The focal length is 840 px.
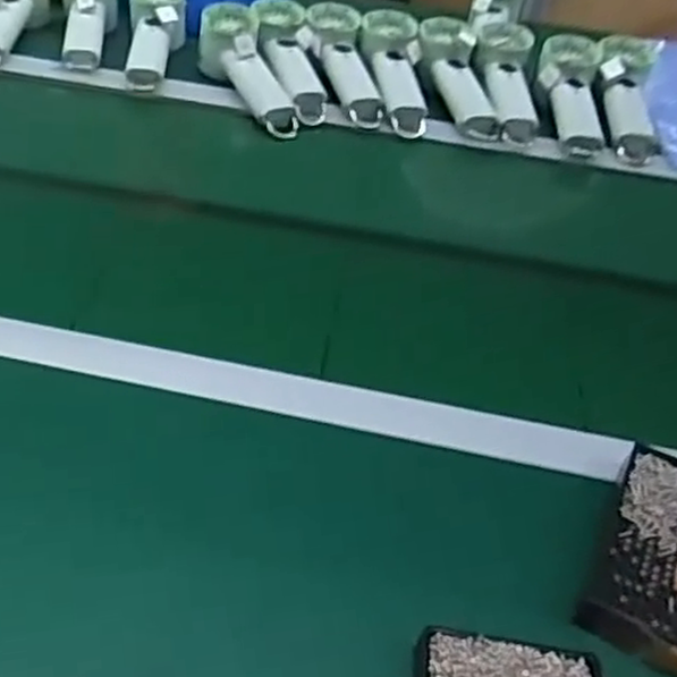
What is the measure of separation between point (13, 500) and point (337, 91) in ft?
1.98

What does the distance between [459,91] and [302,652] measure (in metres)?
0.66

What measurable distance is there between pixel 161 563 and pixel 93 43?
26.29 inches

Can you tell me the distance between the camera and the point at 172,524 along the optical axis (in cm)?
52.6

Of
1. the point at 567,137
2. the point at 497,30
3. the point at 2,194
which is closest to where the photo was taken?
the point at 567,137

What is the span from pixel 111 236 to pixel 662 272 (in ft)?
2.56

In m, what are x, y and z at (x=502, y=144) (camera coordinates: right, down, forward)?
(0.171, -0.203, 0.926)

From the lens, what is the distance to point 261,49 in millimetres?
957

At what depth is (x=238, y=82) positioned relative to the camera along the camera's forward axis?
36.61 inches

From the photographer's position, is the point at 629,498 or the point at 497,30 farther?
the point at 497,30

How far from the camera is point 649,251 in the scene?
125.9 cm

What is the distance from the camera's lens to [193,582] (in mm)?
515

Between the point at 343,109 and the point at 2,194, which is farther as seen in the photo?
the point at 2,194

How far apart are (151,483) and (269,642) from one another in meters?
0.12

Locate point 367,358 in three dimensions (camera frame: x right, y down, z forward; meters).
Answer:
(0.055, 0.041, 1.661)

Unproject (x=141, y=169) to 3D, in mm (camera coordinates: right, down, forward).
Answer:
(-274, -234, 1164)

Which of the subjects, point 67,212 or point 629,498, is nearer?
point 629,498

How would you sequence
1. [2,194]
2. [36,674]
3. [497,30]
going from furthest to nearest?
[2,194] → [497,30] → [36,674]

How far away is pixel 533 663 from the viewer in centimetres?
42.3

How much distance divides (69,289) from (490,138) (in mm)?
665

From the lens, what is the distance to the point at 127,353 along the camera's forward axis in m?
0.61

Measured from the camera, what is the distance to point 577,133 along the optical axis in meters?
0.93

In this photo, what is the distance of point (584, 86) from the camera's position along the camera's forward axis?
965mm
